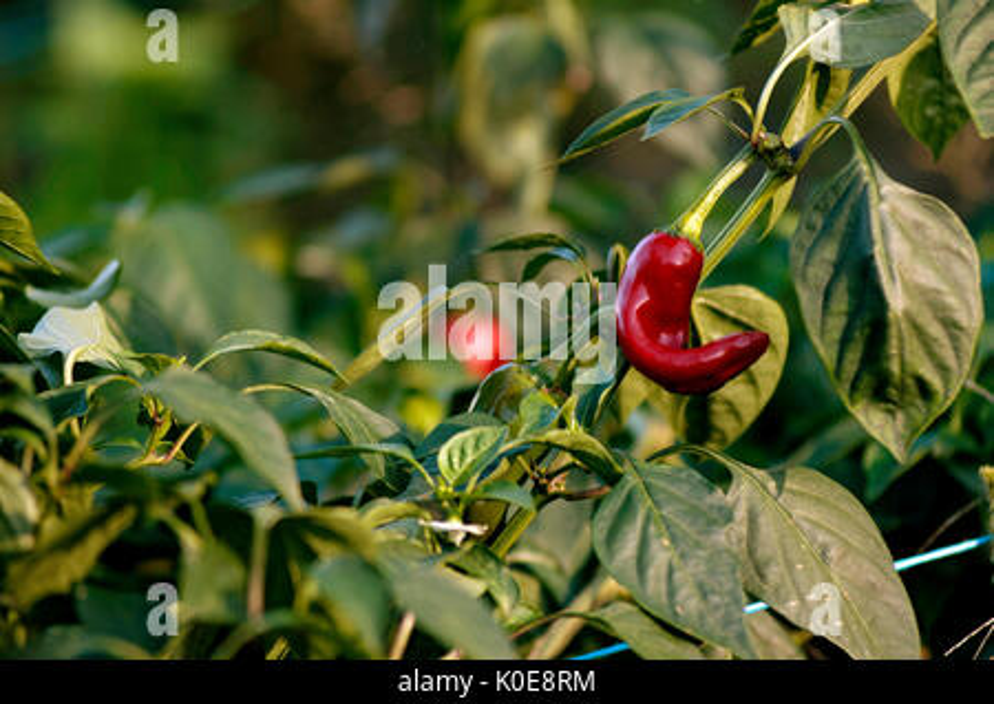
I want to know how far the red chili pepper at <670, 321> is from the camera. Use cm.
50.4
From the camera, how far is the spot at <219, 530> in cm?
42.5
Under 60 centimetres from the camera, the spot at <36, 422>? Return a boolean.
True
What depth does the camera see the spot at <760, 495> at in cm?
50.0
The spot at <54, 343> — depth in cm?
48.4
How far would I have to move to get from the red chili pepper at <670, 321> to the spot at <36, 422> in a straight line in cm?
19.0
